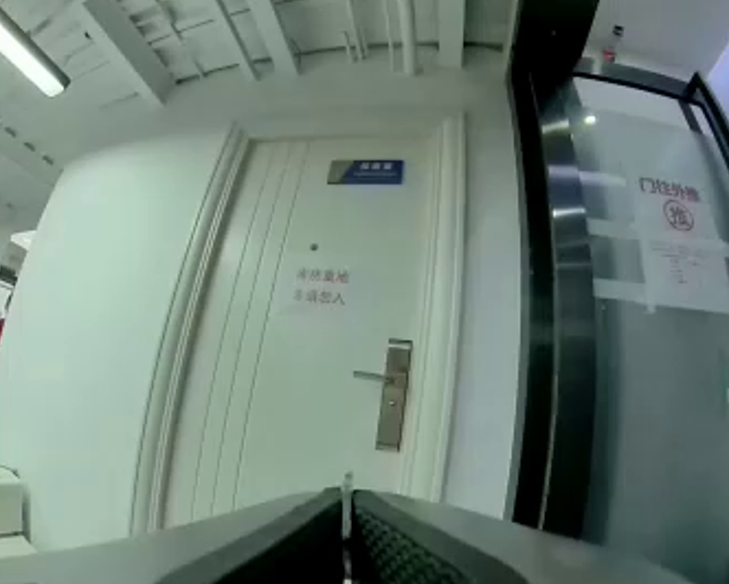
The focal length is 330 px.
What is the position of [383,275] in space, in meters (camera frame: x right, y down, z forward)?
(0.064, -0.057, 1.135)

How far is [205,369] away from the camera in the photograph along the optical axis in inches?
42.74

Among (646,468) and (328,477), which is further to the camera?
(328,477)

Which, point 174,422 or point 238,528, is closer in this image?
point 238,528

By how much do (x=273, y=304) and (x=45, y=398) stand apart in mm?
1216

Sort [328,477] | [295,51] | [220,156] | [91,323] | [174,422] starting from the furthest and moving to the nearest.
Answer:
[295,51] → [220,156] → [91,323] → [174,422] → [328,477]

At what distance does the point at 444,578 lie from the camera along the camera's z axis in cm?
5.7

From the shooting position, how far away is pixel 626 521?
572mm

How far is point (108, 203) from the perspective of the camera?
4.890 ft

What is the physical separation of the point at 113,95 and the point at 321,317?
7.711ft

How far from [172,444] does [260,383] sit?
0.410m

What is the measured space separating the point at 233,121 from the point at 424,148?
3.164 ft

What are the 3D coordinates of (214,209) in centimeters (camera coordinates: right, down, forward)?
(-63.1, -36.1, 132.9)

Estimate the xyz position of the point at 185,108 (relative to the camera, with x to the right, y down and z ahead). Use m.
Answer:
(-1.030, -1.108, 1.714)

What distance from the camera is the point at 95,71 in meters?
1.670

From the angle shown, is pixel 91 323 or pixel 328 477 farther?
pixel 91 323

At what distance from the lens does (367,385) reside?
99.4cm

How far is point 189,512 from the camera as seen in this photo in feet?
2.912

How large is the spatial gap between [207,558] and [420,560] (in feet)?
0.165

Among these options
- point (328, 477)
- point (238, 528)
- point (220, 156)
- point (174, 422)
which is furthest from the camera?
point (220, 156)

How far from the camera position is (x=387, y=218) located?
4.019 feet

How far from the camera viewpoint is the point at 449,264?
3.498 ft

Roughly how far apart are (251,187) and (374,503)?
1489mm
